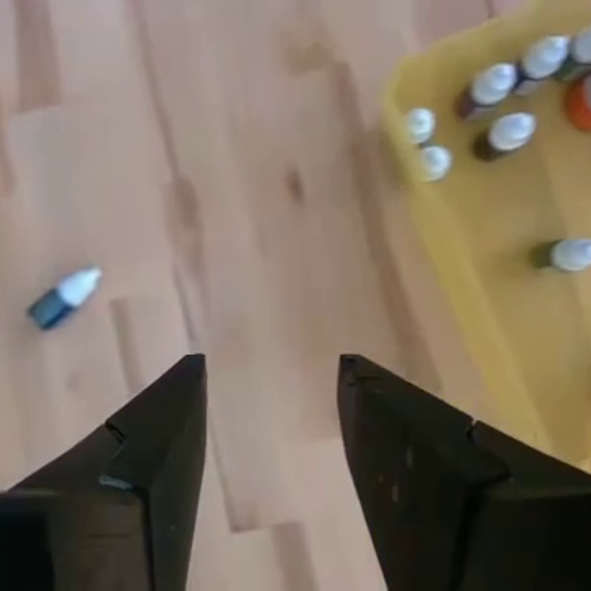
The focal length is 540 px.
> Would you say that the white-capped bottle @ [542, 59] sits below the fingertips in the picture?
No.
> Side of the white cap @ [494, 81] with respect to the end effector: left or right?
Should be right.
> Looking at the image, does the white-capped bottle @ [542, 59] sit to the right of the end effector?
yes
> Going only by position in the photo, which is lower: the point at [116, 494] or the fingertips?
In the photo, the point at [116, 494] appears lower than the fingertips.
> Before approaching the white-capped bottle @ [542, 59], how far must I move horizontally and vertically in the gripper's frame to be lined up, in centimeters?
It's 15.5 centimeters right and 7.2 centimeters up.
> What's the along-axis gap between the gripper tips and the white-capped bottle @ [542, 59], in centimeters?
About 21.3 centimeters, forward only.
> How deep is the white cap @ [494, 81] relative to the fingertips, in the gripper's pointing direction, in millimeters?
About 206 millimeters, forward only.
